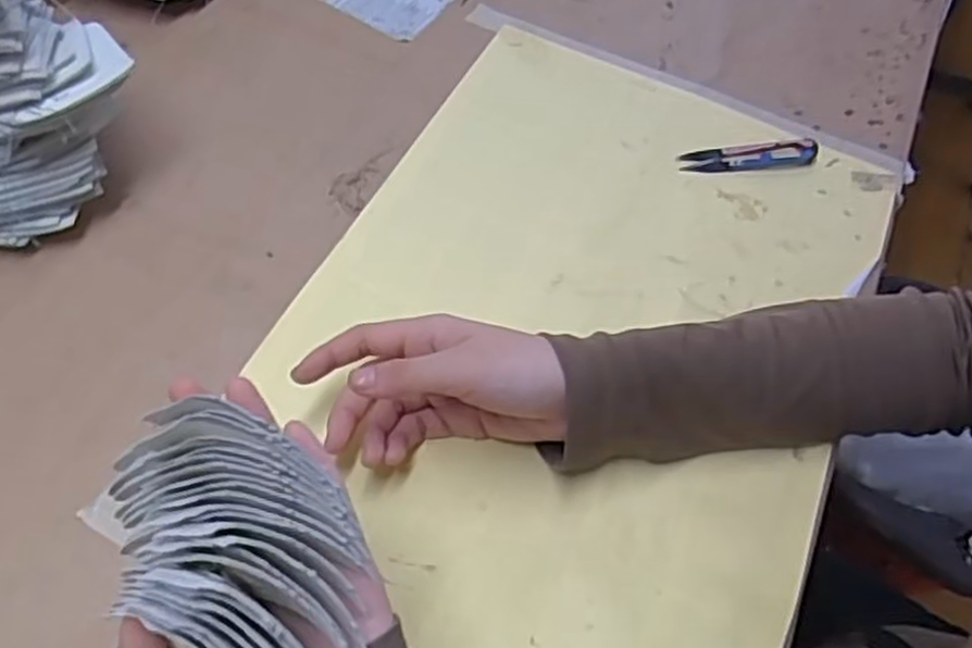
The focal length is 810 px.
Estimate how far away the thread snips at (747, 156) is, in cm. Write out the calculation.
Opposite edges: (680, 165), (817, 151)
True size ≈ 9.8 cm
Apparent size = √((817 - 680)² + (165 - 151)²) = 138 px
Distance from the camera = focal length · true size / apparent size = 810 · 9.8 / 138 = 57.5 cm
